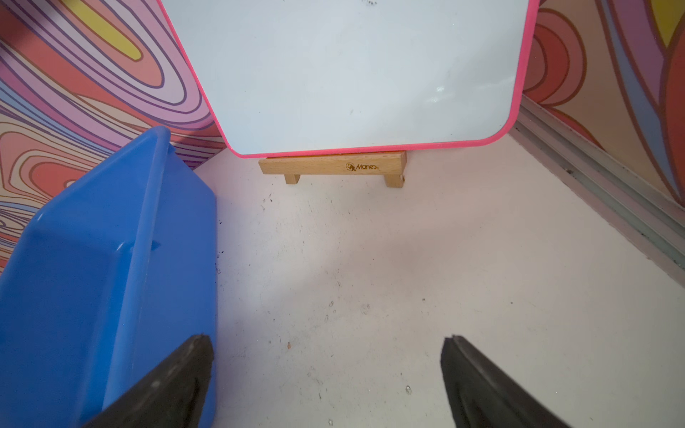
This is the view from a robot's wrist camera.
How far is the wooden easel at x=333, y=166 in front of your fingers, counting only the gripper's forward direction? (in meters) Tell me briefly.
Close to 0.214 m.
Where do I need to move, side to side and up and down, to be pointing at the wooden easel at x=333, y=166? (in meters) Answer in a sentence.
Move 0.001 m left and 0.008 m up to align with the wooden easel at x=333, y=166.
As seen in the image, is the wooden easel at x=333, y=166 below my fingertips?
No.
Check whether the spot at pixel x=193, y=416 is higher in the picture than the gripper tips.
No.
